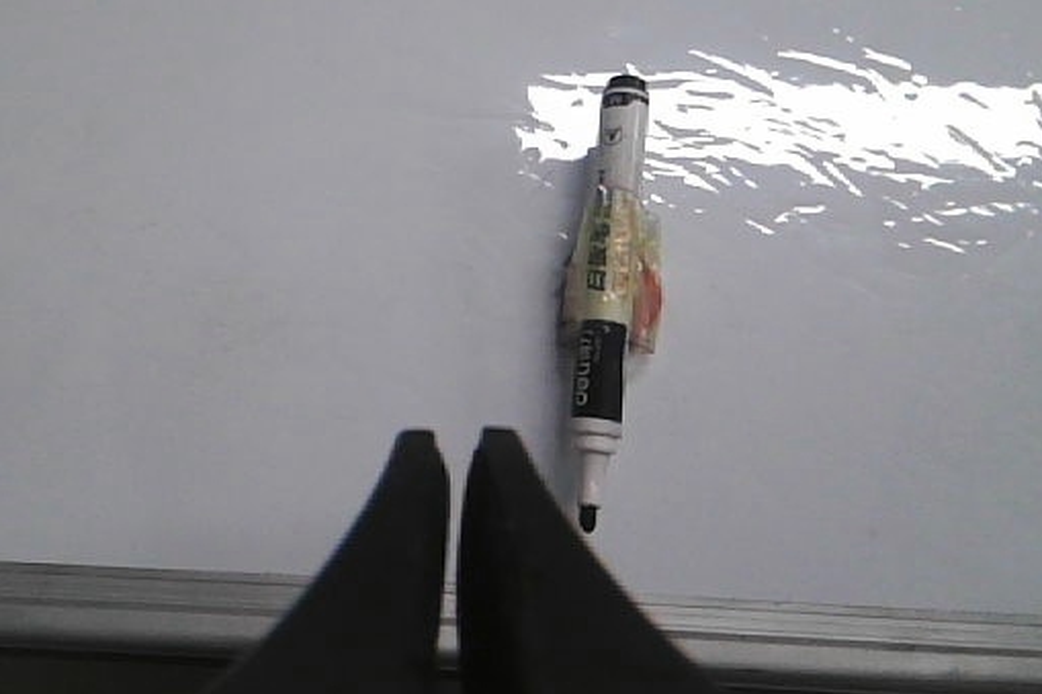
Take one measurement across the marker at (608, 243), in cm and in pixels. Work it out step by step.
True size ≈ 13.6 cm
Endpoints: (589, 531), (620, 76)
Apparent size = √((620 - 589)² + (531 - 76)²) = 456 px
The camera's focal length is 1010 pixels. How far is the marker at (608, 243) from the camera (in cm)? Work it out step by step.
Depth = focal length · true size / apparent size = 1010 · 13.6 / 456 = 30.1 cm
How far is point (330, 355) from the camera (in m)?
0.306
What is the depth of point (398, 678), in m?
0.068
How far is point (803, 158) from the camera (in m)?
0.337
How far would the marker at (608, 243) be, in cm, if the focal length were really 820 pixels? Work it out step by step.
Depth = focal length · true size / apparent size = 820 · 13.6 / 456 = 24.5 cm
